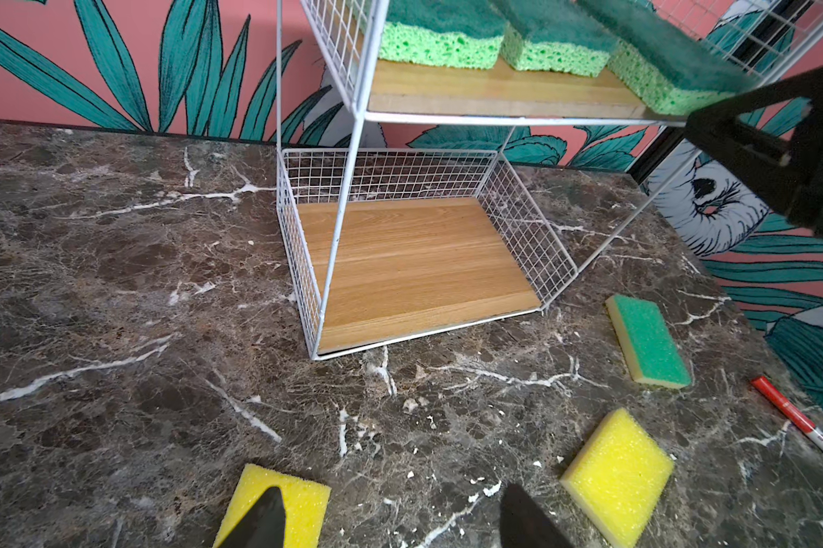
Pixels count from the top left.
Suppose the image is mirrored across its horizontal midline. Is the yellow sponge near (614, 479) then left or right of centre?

right

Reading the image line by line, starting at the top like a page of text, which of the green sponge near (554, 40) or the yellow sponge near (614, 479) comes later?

the yellow sponge

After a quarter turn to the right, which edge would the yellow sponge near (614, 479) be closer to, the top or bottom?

bottom

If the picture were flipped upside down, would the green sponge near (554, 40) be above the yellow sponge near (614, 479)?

no

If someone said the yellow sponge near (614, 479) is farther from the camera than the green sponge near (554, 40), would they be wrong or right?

right

